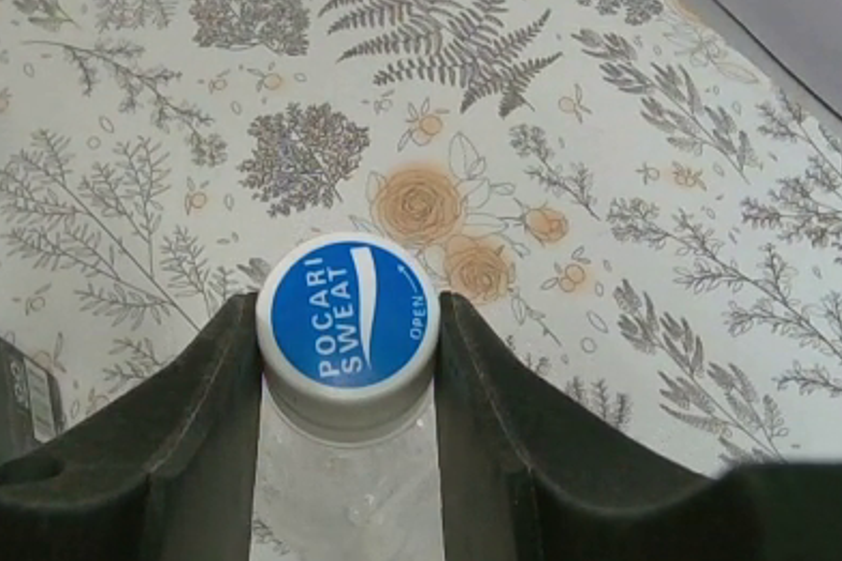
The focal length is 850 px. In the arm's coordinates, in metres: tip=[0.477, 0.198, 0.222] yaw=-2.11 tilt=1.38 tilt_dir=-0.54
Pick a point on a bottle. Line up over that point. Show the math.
Bottle: at (370, 295)
Going straight down, the gripper lands at: (351, 315)
Offset right in the picture ≈ 0.003 m
Offset up in the picture ≈ -0.004 m
Picture right, in the arm's axes = (cos(yaw), sin(yaw)) = (cos(-2.11), sin(-2.11)) = (-0.513, -0.858)
Picture up, in the arm's axes = (-sin(yaw), cos(yaw)) = (0.858, -0.513)
Move = offset right × picture right + offset up × picture up = 0.003 × (-0.513, -0.858) + (-0.004) × (0.858, -0.513) = (-0.005, -0.001) m
New position = tip + move = (0.477, 0.198) + (-0.005, -0.001) = (0.472, 0.197) m
Distance to move = √((-0.005)² + (-0.001)²) = 0.005 m
Lined up to begin with (within 0.02 m)? 0.005 < 0.02, so yes
